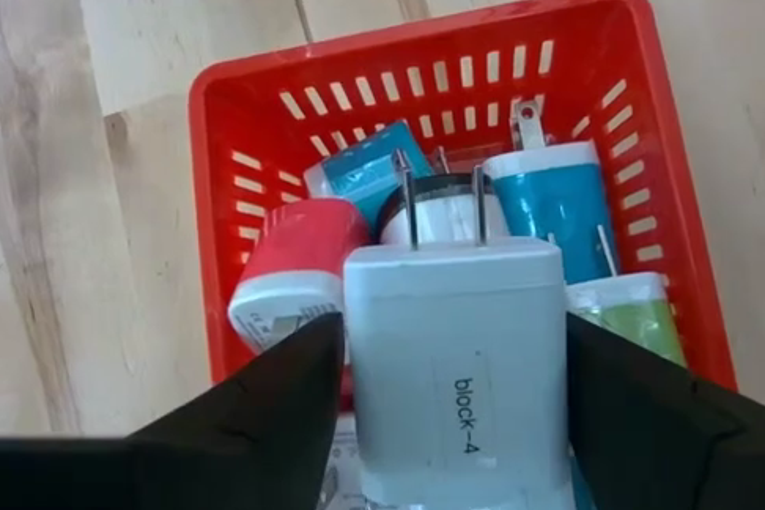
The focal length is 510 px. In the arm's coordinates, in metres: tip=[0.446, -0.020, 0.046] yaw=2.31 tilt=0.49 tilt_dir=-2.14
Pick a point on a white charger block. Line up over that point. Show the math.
White charger block: pixel (457, 353)
Going straight down, the gripper lands at: (451, 329)
Offset right in the image: about 0.002 m
Offset up in the image: about -0.003 m
Image right, in the arm's axes = (cos(yaw), sin(yaw)) = (cos(2.31), sin(2.31)) = (-0.674, 0.739)
Image up, in the arm's axes = (-sin(yaw), cos(yaw)) = (-0.739, -0.674)
Move = offset right * image right + offset up * image up = 0.002 * (-0.674, 0.739) + (-0.003) * (-0.739, -0.674) = (0.001, 0.004) m
Goal = tip + move = (0.446, -0.020) + (0.001, 0.004) = (0.447, -0.016) m
Length of the move = sqrt(0.001^2 + 0.004^2) = 0.004 m
Already lined up (within 0.02 m)? 0.004 < 0.02, so yes
